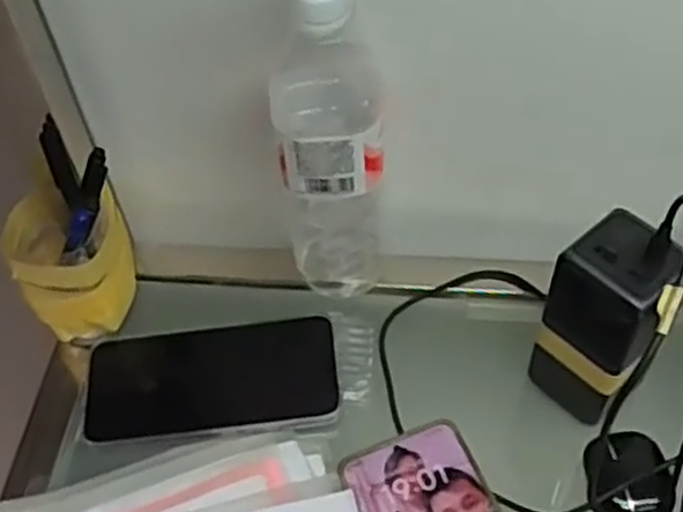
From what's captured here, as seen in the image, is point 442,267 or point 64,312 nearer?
point 64,312

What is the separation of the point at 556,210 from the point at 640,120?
0.267 feet

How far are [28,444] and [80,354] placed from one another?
7.5 cm

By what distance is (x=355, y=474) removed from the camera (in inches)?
18.87

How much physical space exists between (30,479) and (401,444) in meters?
0.23

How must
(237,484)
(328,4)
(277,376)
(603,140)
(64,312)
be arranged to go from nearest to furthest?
1. (328,4)
2. (237,484)
3. (64,312)
4. (603,140)
5. (277,376)

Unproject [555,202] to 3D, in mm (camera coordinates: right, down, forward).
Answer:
(153, -37, 603)

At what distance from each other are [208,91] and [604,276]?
303 mm

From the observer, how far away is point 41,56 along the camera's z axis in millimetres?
469

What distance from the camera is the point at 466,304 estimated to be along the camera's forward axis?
572 mm

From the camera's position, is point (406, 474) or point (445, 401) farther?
point (445, 401)

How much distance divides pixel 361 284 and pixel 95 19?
24.1cm

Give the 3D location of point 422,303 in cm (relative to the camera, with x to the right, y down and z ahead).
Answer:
(5.5, 3.3, 56.8)

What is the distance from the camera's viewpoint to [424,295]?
0.57 metres

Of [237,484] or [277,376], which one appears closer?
[237,484]

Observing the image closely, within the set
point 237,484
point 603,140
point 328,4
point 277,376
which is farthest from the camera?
point 277,376

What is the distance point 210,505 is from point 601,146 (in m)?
0.36

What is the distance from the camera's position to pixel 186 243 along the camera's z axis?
616 mm

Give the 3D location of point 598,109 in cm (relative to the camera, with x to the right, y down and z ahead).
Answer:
(17.6, -10.0, 58.4)

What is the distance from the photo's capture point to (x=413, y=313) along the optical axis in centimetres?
56.7

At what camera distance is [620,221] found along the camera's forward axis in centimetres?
44.3

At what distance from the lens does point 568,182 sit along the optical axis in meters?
0.60

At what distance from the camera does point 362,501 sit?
46.7cm
